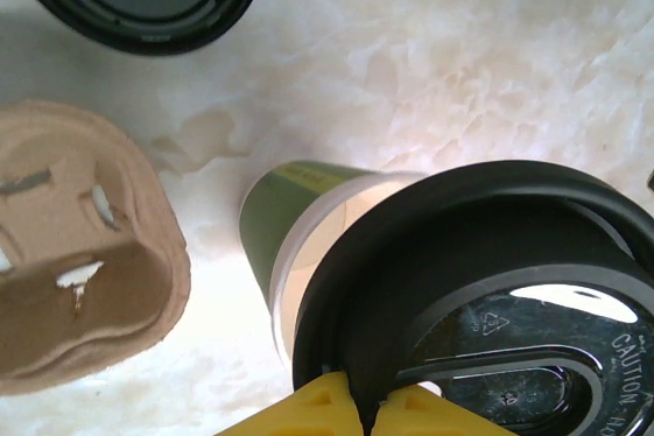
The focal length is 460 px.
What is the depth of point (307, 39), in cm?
23.3
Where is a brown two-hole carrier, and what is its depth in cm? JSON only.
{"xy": [83, 254], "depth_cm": 21.0}
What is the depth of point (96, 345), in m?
0.186
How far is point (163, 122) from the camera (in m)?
0.214
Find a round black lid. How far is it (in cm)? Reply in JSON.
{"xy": [500, 302], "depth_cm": 8.1}
